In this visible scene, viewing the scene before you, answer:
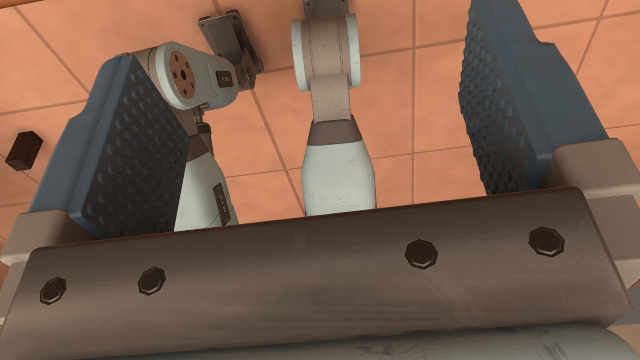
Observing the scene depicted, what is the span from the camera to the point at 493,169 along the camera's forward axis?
105 millimetres

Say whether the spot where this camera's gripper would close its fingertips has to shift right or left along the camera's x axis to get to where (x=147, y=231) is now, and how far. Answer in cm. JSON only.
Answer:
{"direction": "left", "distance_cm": 4.3}

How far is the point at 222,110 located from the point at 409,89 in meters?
0.674

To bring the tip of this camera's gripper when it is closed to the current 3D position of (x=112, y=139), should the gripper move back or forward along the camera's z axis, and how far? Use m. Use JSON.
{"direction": "back", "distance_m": 0.024}

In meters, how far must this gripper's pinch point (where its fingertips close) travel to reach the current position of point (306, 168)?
0.644

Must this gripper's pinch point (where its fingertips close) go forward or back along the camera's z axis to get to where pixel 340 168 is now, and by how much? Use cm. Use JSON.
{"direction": "forward", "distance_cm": 63.1}

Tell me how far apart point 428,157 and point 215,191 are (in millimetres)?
1178

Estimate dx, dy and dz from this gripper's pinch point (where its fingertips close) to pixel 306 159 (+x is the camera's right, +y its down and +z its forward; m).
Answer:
(-0.021, -0.007, 0.648)

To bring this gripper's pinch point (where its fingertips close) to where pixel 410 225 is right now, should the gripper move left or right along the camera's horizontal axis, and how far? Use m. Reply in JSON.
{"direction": "right", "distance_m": 0.018}

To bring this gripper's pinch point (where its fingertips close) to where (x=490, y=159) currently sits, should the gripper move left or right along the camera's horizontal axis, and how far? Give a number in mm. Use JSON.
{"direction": "right", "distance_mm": 47}

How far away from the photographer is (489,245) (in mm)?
62

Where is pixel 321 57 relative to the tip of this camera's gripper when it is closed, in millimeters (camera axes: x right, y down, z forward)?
(6, -181, 603)

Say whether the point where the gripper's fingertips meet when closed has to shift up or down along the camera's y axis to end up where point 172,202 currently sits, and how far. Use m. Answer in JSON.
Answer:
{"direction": "down", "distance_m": 0.038}

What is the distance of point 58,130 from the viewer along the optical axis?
1.600 m

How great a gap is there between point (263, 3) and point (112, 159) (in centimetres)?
119.9

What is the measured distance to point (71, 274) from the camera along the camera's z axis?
7.2 centimetres

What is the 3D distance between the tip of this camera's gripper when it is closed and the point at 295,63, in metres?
0.631

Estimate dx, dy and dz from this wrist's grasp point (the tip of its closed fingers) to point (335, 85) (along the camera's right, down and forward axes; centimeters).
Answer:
(3.1, -13.8, 62.7)

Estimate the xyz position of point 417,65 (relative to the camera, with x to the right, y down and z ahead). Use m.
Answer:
(0.321, -0.377, 1.390)

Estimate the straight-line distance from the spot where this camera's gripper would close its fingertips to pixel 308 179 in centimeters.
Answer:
64.0
